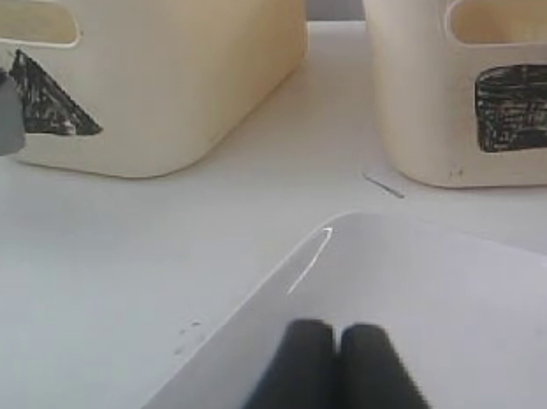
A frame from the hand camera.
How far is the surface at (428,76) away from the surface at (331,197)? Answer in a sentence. The distance is about 99 millimetres.
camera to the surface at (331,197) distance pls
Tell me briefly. Somewhere near 510 millimetres.
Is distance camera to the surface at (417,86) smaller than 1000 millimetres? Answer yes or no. Yes
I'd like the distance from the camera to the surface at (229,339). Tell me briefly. Depth: 385 millimetres.
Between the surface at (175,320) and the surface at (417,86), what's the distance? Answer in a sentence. My estimate is 175 millimetres.
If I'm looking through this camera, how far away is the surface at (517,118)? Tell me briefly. 457 millimetres, roughly.
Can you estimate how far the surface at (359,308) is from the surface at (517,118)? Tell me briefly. approx 139 millimetres
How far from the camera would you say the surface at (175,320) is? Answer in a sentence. I'd say 432 millimetres.
